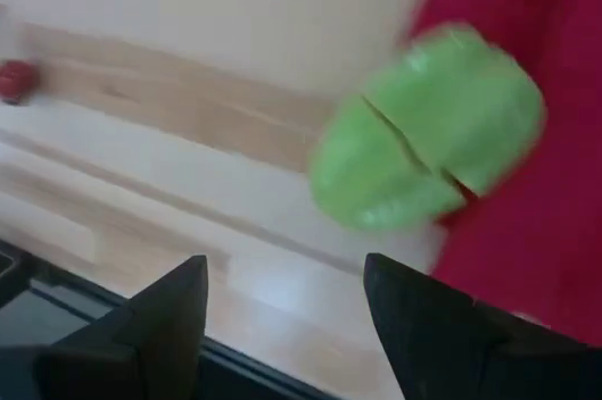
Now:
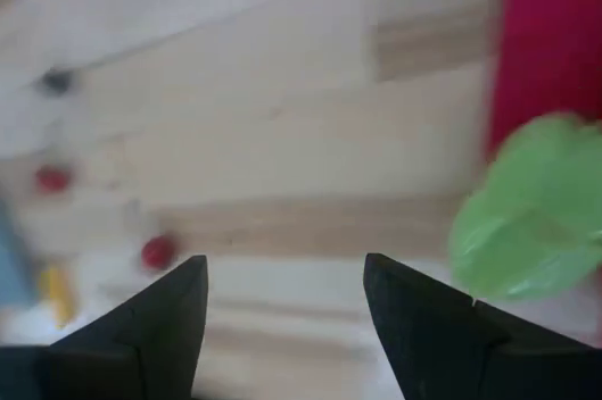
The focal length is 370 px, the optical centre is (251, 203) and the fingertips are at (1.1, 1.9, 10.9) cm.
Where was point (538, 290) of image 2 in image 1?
[384, 224]
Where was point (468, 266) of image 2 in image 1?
[329, 184]
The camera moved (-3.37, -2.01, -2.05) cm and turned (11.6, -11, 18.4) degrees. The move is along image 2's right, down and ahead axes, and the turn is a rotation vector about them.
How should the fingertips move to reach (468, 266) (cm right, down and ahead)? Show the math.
Same point in image 1: (329, 184)
Lens distortion: small
Without the rotation = (329, 184) rotated by (-11.6, 11, -18.4) degrees = (408, 222)
Parallax in x = 408 − 468 = -60 px
Pixels from centre = 408 − 251 = 157 px
Depth = (focal length × move right − pixels from centre × move ahead) ÷ parallax = (370 × (-3.37) − 157 × (-2.05)) ÷ (-60) = (-1246.9 − (-321.85)) ÷ (-60) = -925.05 ÷ (-60) = 15.4 cm
Right of the camera = (x − centre x) × depth ÷ focal length = (468 − 251) × 15.4 ÷ 370 = 9.0 cm
Down from the camera = (y − centre y) × depth ÷ focal length = (266 − 203) × 15.4 ÷ 370 = 2.6 cm
Offset = (right, down, depth) − fingertips = (9.0, 2.6, 15.4) − (1.1, 1.9, 10.9) = (7.9, 0.7, 4.5) cm
Is that point where the fingertips would close? no
